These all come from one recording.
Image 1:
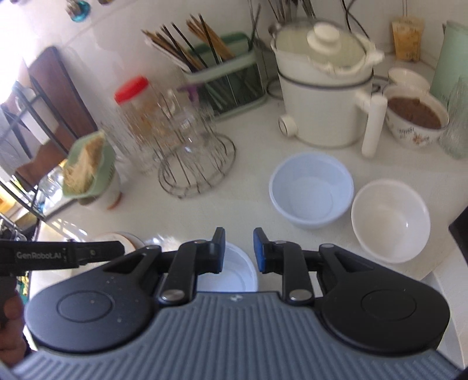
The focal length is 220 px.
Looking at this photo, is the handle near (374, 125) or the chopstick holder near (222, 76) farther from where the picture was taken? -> the chopstick holder
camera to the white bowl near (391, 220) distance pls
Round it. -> approx. 26 centimetres
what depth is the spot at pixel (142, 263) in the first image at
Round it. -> approx. 7 centimetres
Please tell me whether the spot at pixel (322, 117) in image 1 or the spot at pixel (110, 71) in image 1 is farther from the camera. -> the spot at pixel (110, 71) in image 1
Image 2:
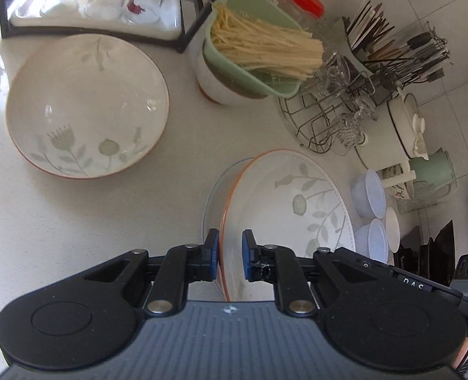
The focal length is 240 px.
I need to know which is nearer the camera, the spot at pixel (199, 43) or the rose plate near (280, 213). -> the rose plate near (280, 213)
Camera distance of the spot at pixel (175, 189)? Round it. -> approx. 27 centimetres
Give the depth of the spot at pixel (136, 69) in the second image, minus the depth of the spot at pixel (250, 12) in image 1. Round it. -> -17 centimetres
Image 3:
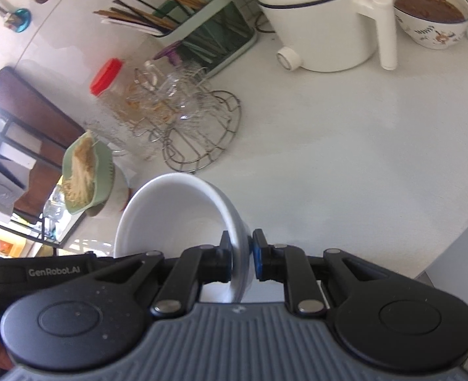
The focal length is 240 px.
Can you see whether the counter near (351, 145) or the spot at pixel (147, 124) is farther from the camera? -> the spot at pixel (147, 124)
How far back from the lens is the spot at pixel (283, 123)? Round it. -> approx. 34 centimetres
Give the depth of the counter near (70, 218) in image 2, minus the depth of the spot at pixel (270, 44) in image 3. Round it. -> -22 centimetres
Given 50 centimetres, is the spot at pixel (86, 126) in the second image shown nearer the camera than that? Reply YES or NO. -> YES
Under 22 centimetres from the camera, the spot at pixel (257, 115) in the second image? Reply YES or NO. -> NO
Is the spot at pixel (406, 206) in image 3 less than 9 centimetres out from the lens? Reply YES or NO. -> NO
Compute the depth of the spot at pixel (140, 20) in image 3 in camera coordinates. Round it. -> approx. 32 centimetres
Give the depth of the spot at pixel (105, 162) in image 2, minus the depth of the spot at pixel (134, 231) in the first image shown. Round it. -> -16 centimetres
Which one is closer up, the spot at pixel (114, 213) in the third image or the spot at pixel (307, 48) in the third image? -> the spot at pixel (307, 48) in the third image
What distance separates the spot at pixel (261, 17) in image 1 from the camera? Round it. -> approx. 42 centimetres
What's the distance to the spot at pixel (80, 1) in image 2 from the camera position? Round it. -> approx. 22 centimetres
